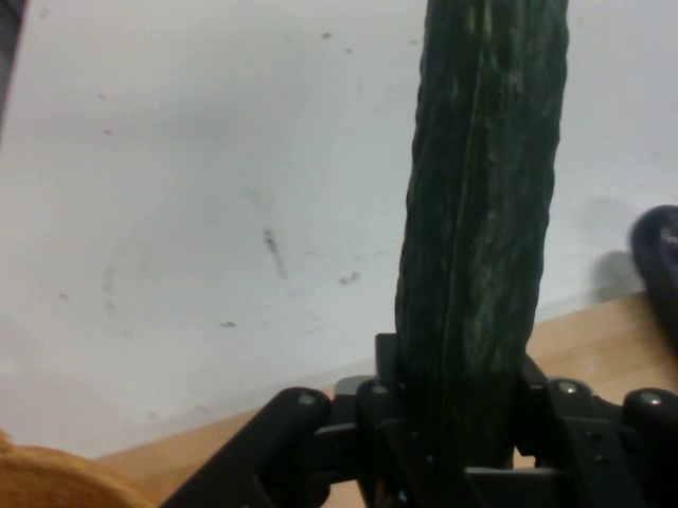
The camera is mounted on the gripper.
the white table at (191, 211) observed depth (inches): 18.3
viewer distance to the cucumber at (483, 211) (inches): 5.2
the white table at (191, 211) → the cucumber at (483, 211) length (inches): 14.3
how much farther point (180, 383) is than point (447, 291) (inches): 11.3
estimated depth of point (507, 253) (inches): 5.3
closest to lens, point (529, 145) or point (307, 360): point (529, 145)
